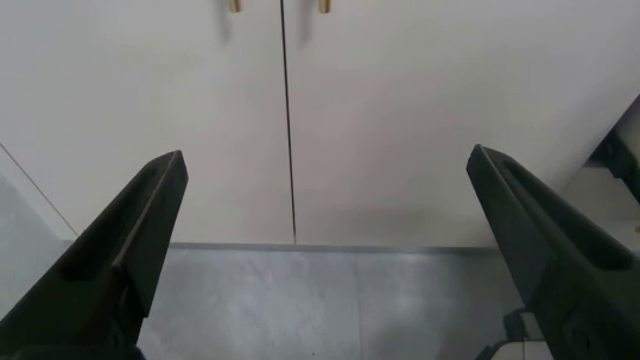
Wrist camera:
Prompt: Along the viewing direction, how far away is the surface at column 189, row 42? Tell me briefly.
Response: About 0.367 meters.

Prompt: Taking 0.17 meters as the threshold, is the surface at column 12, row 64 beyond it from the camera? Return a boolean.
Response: true

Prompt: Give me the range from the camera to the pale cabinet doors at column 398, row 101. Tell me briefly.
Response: Roughly 0.433 meters.

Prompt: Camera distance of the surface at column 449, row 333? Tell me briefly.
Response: About 0.701 meters from the camera.

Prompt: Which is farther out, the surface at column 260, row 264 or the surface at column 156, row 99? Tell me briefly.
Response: It's the surface at column 260, row 264.

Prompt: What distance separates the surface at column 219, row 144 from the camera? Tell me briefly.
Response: 0.475 meters, roughly.

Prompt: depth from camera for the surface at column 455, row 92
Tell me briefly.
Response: Approximately 0.426 meters.

